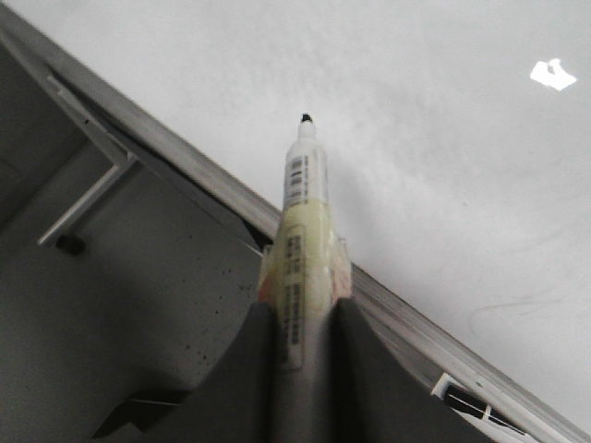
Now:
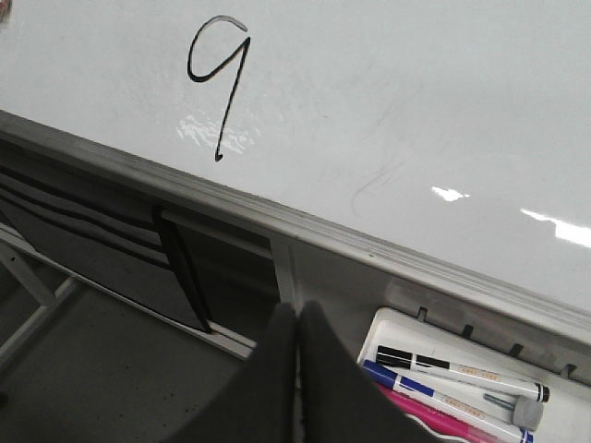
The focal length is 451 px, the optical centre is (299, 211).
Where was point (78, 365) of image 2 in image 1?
[147, 225]
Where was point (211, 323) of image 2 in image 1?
hidden
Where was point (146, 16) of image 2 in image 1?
out of view
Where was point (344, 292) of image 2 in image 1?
hidden
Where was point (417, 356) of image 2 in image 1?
[491, 410]
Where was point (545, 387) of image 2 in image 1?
out of view
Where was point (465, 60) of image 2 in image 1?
out of view
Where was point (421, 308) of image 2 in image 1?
hidden
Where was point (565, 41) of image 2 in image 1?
out of view
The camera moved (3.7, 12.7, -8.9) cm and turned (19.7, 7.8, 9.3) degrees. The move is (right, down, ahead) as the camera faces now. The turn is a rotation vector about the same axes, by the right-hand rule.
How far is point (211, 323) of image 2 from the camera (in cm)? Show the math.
In image 1: hidden, so can't triangulate
Depth ~ 69.4 cm
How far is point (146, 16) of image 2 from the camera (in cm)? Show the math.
In image 1: out of view, so can't triangulate
Depth ~ 35.8 cm
